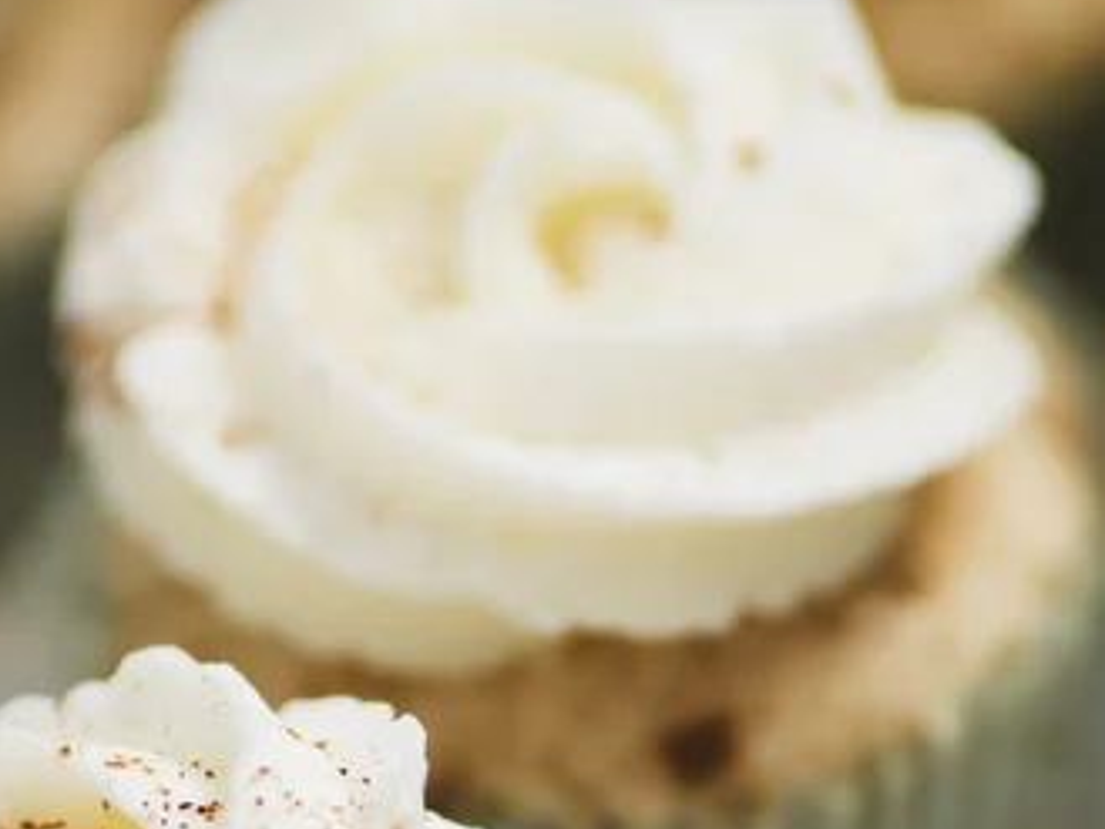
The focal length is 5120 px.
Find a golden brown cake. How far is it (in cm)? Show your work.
Pixel: (730, 676)
Endpoints: (125, 649), (1073, 589)
Size in pixels = sqrt((1073 - 125)^2 + (649 - 589)^2) = 950 px
Real size: about 6.3 cm
Depth = focal length * real size / size in pixels = 5120 * 6.3 / 950 = 34.0 cm
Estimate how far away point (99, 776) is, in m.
0.29
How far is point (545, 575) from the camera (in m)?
0.33
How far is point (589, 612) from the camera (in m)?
0.33
